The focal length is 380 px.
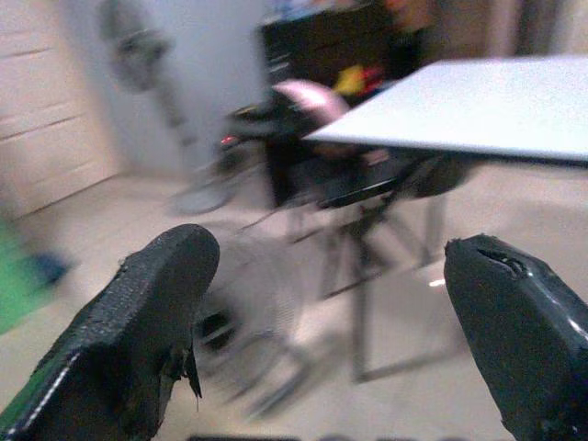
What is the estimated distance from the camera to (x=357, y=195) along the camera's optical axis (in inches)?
39.38

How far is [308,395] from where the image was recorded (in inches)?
35.89

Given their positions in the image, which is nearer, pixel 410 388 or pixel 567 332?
pixel 567 332

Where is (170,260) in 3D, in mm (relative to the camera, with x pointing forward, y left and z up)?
(74, 26, -8)

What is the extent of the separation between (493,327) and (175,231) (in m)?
0.075

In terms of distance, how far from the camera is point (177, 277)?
77mm

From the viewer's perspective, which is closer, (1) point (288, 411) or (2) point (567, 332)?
(2) point (567, 332)

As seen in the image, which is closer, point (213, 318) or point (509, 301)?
point (509, 301)

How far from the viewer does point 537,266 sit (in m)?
0.073

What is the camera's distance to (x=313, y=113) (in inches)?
38.81

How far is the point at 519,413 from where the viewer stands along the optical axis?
7.2 centimetres

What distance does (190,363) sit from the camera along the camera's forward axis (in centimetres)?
7.7

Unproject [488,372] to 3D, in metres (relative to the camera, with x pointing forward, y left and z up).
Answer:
(0.082, -0.042, -0.034)

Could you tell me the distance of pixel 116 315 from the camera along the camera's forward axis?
0.207 feet

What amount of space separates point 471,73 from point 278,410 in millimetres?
939

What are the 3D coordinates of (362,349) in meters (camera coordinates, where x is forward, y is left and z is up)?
(0.889, -0.152, -0.307)

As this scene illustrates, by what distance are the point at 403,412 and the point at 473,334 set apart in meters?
0.894

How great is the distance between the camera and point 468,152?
523mm

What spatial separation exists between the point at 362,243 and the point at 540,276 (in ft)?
2.378

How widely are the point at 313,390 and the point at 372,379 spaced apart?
0.490 feet
